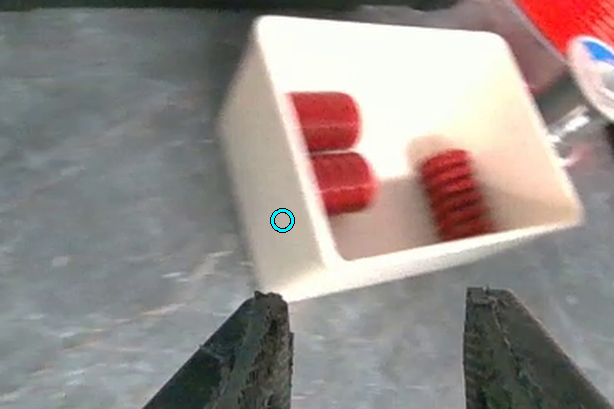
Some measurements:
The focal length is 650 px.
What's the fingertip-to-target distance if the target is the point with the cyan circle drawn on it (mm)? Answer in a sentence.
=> The distance separating the point with the cyan circle drawn on it from the fingertips is 171 millimeters.
